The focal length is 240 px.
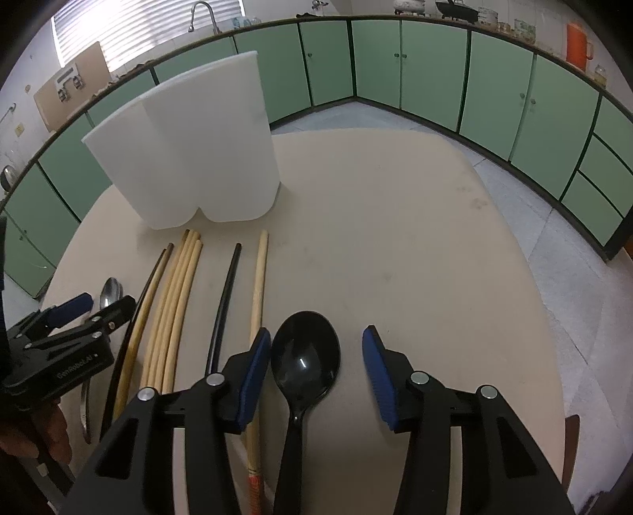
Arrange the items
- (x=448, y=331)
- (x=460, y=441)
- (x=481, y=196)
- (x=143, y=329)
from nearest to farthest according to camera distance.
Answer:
(x=460, y=441)
(x=448, y=331)
(x=143, y=329)
(x=481, y=196)

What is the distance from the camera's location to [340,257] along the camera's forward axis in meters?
0.174

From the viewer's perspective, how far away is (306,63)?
123.0cm

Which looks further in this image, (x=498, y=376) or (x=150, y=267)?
(x=150, y=267)

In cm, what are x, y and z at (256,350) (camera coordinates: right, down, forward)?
(-2.7, 3.6, 10.3)

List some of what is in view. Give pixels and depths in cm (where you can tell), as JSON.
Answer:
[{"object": "black spoon", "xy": [305, 361], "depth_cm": 12.0}, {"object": "white two-compartment holder", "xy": [190, 151], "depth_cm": 12.7}, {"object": "grey floor", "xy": [574, 277]}]

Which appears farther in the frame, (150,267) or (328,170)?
(328,170)

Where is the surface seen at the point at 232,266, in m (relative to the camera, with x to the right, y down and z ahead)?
(-0.064, -0.003, 0.178)

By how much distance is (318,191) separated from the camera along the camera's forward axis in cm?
21.9

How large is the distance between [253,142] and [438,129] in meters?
1.615

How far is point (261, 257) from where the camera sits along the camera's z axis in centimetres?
18.0

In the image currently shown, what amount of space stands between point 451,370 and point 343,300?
0.271ft

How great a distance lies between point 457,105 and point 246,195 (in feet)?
4.958

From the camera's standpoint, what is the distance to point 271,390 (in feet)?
0.418

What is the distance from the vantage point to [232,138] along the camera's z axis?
12.4 centimetres

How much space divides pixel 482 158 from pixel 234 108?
4.989 feet

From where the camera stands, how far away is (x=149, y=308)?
168 mm

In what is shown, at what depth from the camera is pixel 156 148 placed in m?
0.125
